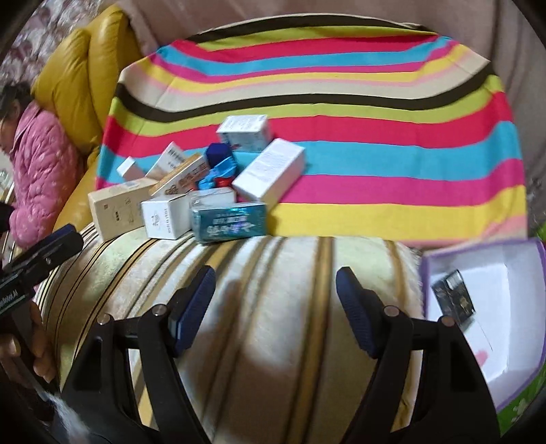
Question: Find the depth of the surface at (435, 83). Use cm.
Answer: about 29 cm

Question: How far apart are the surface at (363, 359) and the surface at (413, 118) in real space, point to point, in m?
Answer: about 0.37 m

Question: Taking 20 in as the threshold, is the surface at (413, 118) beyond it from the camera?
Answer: no

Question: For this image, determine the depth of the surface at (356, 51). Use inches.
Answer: about 16 in

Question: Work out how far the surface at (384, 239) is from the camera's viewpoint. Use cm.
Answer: about 20 cm

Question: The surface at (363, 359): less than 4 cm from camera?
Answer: no

